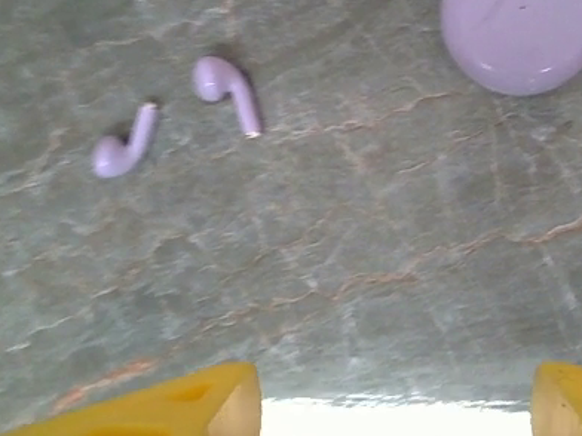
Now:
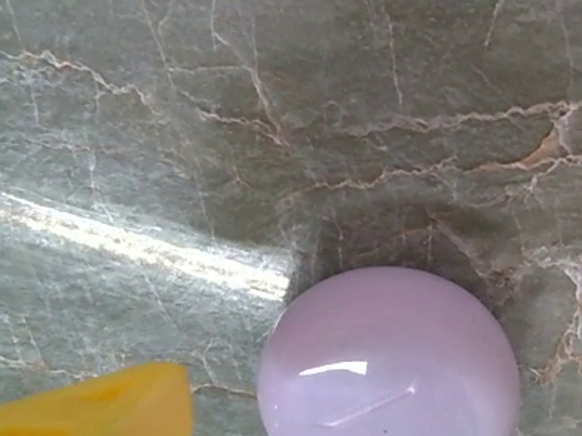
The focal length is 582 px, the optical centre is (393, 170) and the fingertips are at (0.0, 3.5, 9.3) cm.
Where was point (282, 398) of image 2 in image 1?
[458, 21]
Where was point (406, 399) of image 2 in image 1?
out of view
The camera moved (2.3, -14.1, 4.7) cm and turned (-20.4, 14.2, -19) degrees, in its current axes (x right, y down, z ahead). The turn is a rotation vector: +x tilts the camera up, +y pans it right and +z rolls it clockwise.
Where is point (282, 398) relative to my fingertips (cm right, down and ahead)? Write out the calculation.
Same point in image 1: (458, 21)
Lens distortion: small
Corrected for the turn = (458, 21) rotated by (20.4, -14.2, 19) degrees = (404, -217)
Disparity in y = -217 - 398 = -615 px
Pixels from centre = -217 - 170 = -387 px
Depth = (focal length * move down - pixels from centre * move ahead) / disparity = (582 * (-14.1) - (-387) * 4.7) / (-615) = (-8206.2 - (-1818.9)) / (-615) = -6387.3 / (-615) = 10.4 cm
Right of the camera = (x - centre x) * depth / focal length = (282 - 393) * 10.4 / 582 = -2.0 cm
Down from the camera = (y - centre y) * depth / focal length = (398 - 170) * 10.4 / 582 = 4.1 cm
Offset = (right, down, depth) - fingertips = (-2.0, 4.1, 10.4) - (0.0, 3.5, 9.3) = (-2.0, 0.6, 1.1) cm
Is that point where the fingertips would close? maybe
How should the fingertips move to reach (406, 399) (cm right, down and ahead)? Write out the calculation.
Same point in image 1: out of view, so can't triangulate
Estimated depth ≈ 10.1 cm
Right of the camera = (x - centre x) * depth / focal length = (406 - 393) * 10.1 / 582 = 0.2 cm
Down from the camera = (y - centre y) * depth / focal length = (399 - 170) * 10.1 / 582 = 4.0 cm
Offset = (right, down, depth) - fingertips = (0.2, 4.0, 10.1) - (0.0, 3.5, 9.3) = (0.2, 0.5, 0.8) cm
Is that point where the fingertips would close? yes
